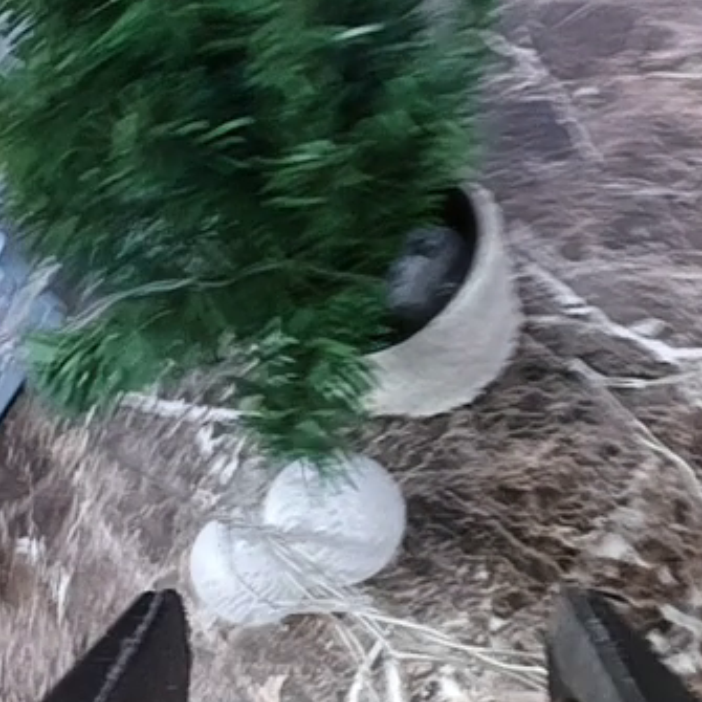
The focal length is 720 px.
**Does the TCP fall short of the white pot located at [430, 376] after 30 cm along its heading? Return JSON.**
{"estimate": false}

**how far is the hand from the white ball located at [327, 524] at the finger tips
In cm, please. Return JSON.**
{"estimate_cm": 17.3}

**What's the sideways correction so the jaws line up with the white pot located at [430, 376]? In cm, please. Return JSON. Positive means right.**
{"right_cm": 2.4}

